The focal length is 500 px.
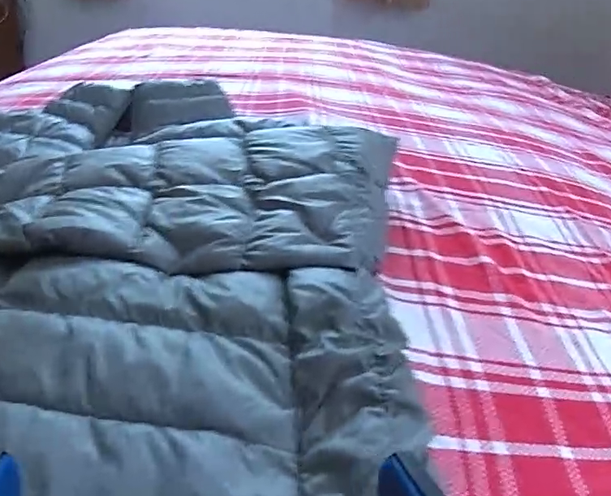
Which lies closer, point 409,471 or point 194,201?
point 409,471

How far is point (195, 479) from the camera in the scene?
0.510 ft

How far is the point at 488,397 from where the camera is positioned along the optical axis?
22.6cm

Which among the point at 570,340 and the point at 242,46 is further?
the point at 242,46

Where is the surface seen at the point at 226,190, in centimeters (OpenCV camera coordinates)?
(-4.7, -3.5, 29.8)

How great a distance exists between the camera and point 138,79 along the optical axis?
71.1cm

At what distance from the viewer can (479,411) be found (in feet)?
0.71

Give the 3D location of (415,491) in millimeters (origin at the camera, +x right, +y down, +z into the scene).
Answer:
(25, 49, 94)

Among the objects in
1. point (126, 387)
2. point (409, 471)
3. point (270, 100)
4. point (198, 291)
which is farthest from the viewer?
point (270, 100)

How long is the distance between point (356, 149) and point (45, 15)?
2.29 metres

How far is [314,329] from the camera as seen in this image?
0.719 feet

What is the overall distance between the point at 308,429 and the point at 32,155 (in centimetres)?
33.2

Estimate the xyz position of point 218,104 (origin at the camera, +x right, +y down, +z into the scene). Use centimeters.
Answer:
(-8.1, -14.5, 48.1)

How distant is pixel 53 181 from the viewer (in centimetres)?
32.8

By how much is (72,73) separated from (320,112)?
47.8 centimetres

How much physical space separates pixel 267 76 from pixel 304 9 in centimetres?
146.6

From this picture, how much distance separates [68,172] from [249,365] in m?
0.23

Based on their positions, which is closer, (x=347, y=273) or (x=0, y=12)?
(x=347, y=273)

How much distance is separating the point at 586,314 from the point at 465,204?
14.9cm

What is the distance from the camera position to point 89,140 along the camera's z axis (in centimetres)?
42.5

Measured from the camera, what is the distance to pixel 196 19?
6.676 ft

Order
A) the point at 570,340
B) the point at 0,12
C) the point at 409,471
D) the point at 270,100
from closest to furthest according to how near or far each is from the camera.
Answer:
1. the point at 409,471
2. the point at 570,340
3. the point at 270,100
4. the point at 0,12

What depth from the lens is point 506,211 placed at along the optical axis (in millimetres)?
418
